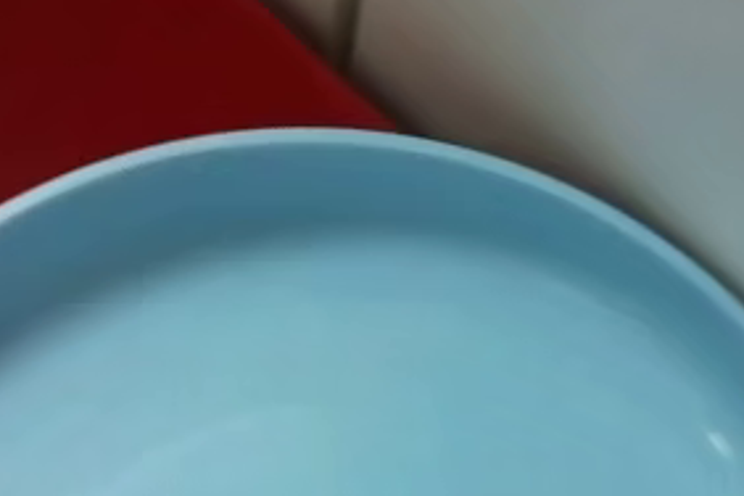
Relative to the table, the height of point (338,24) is 0.000 m.
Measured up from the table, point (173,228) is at 0.021 m.
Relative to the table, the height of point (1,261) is 0.031 m.
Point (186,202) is 0.026 m above the table.
